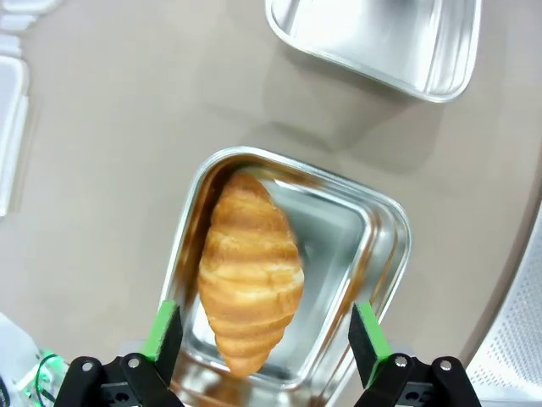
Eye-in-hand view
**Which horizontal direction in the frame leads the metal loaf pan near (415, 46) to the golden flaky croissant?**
Left

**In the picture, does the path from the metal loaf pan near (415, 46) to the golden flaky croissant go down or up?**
Down

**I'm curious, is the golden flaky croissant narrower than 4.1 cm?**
No

